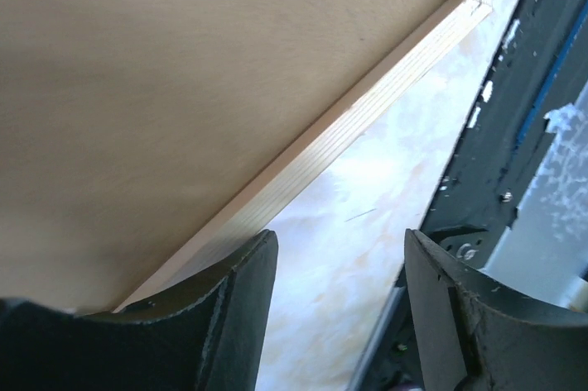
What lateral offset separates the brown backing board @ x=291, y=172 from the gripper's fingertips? 2.0 cm left, approximately.
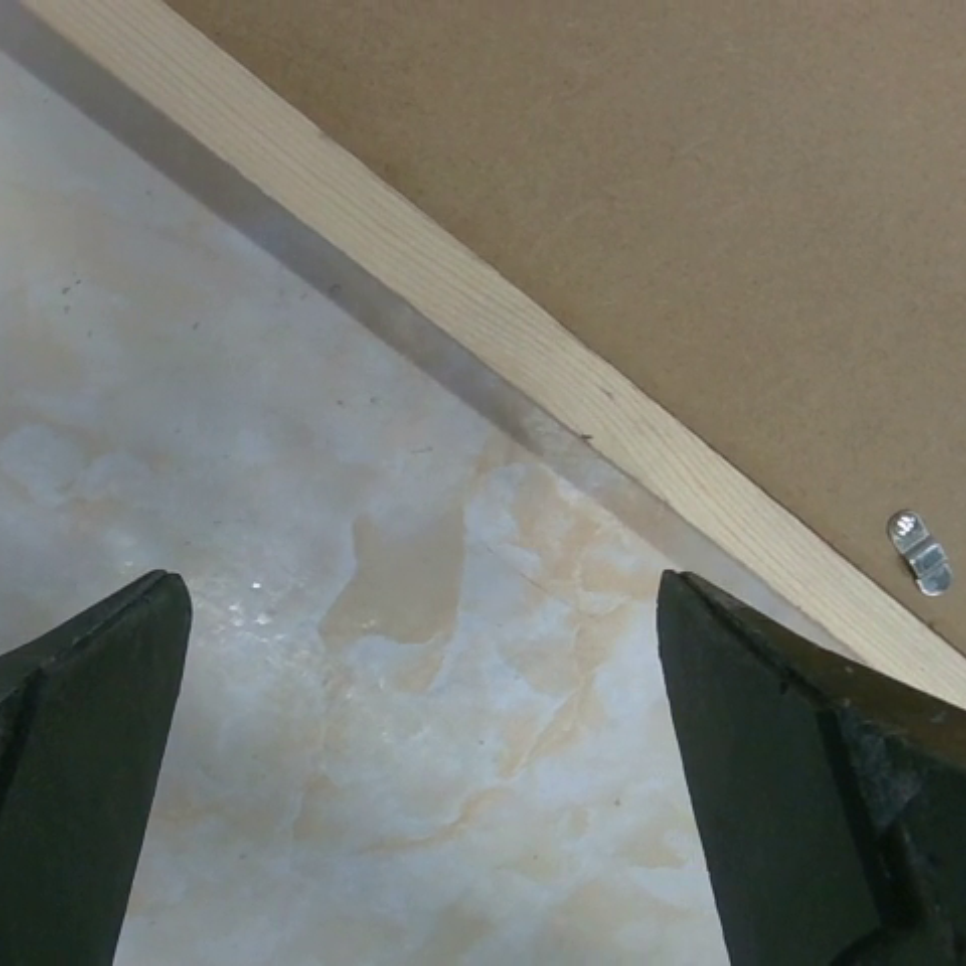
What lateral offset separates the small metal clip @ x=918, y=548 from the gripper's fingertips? 11.3 cm right, approximately.
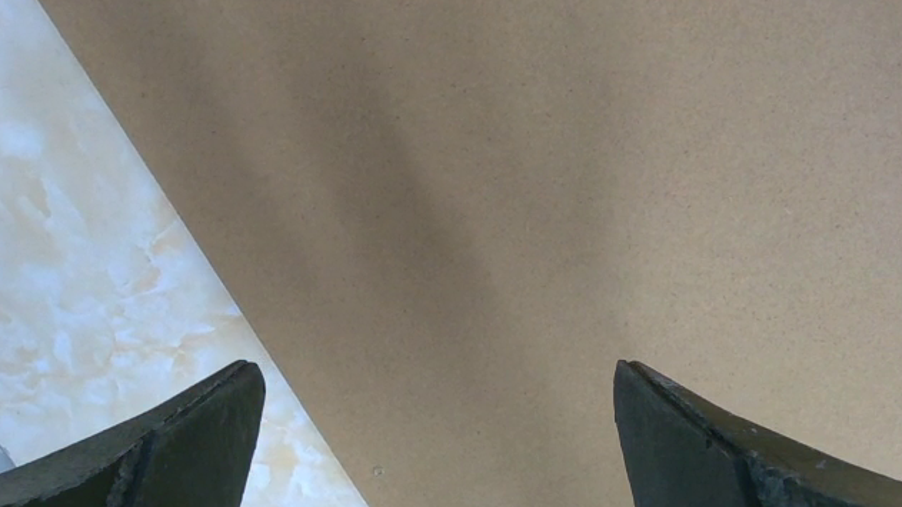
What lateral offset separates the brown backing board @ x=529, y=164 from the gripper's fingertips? 3.0 cm right, approximately.
